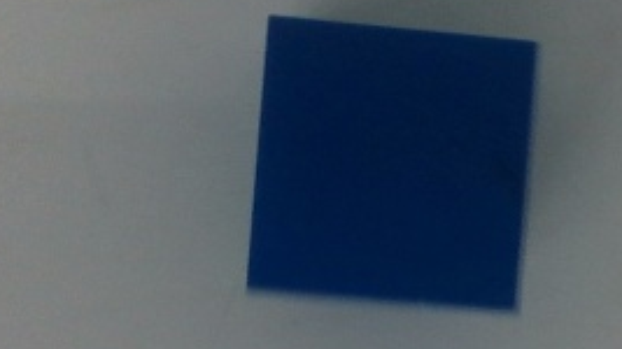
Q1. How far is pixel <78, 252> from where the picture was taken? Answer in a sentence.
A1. It's about 244 mm away.

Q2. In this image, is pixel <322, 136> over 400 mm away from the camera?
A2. No.

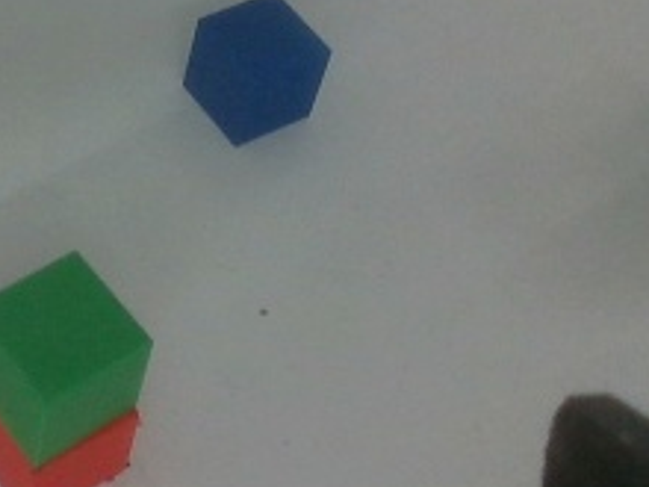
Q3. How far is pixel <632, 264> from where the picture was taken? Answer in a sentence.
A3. It's about 719 mm away.

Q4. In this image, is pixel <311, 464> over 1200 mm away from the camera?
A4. No.

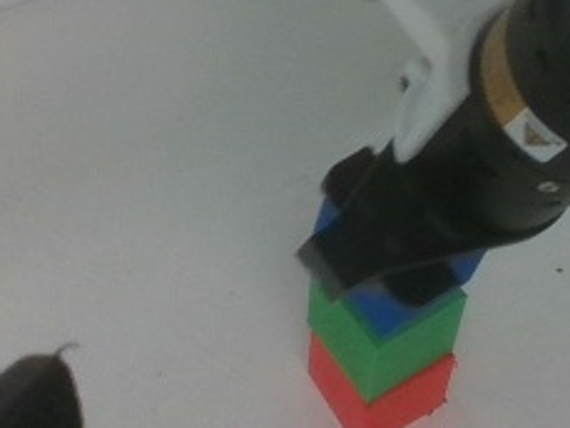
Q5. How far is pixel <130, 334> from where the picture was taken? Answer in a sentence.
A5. It's about 609 mm away.

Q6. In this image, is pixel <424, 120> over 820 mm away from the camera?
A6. No.

